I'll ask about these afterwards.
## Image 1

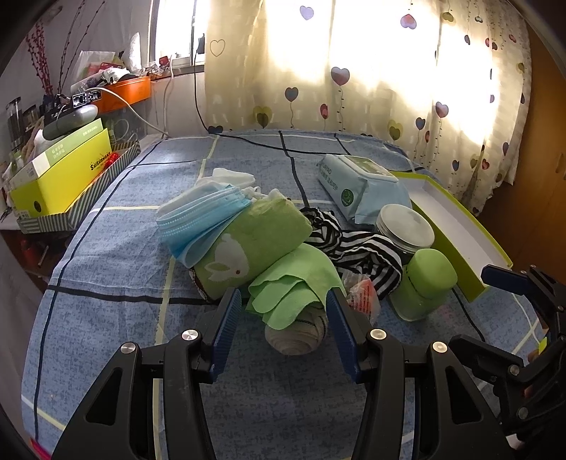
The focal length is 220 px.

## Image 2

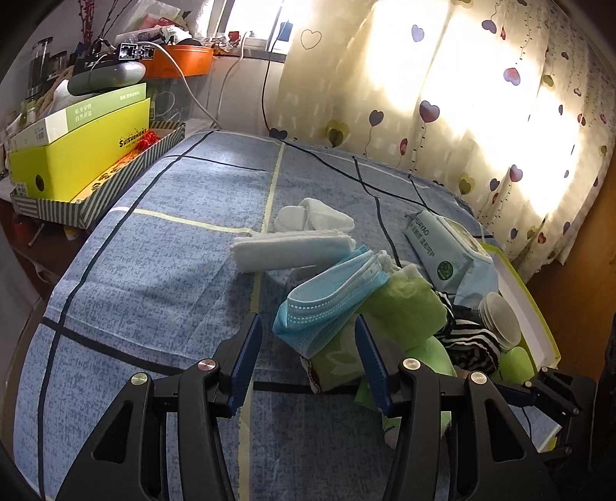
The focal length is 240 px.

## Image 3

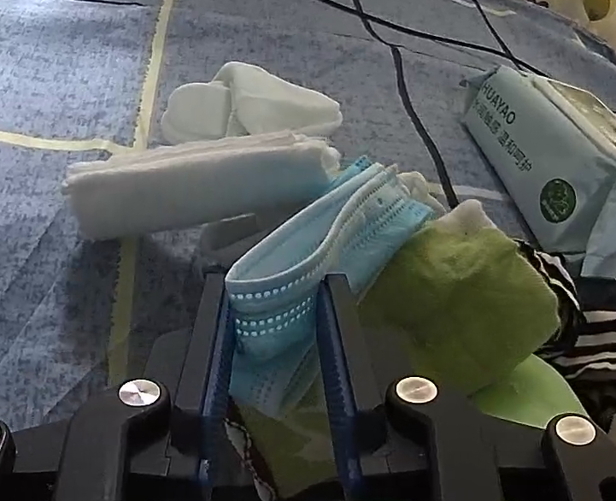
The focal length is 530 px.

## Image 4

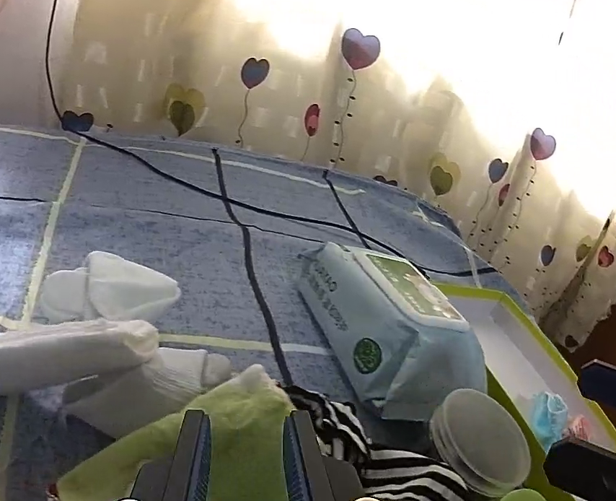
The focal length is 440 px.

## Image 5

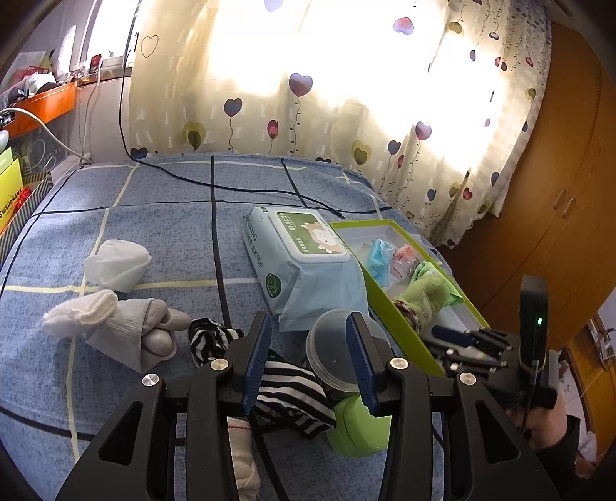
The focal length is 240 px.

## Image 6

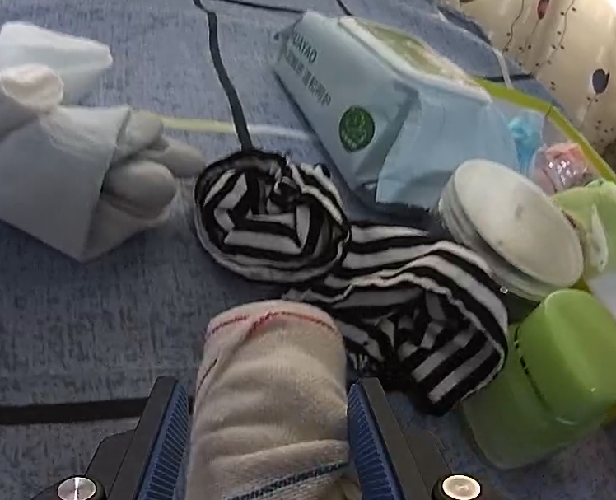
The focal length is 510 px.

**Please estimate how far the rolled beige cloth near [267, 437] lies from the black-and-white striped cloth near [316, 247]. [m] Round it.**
0.08 meters.

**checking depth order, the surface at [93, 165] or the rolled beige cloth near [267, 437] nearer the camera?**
The rolled beige cloth near [267, 437].

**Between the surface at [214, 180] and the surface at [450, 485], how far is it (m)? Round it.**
0.16 meters.

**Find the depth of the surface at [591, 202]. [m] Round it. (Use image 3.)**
0.25 meters.

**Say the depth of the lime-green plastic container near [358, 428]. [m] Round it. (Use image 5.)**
0.12 meters.

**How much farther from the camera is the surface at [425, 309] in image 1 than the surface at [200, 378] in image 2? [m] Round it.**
0.09 meters.

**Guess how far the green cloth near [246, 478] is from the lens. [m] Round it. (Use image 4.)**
0.15 meters.

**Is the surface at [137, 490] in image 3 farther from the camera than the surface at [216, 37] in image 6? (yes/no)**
No.

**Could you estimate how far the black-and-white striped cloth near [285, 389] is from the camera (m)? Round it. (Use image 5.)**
0.14 meters.

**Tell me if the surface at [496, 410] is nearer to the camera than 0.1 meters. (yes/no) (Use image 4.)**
No.

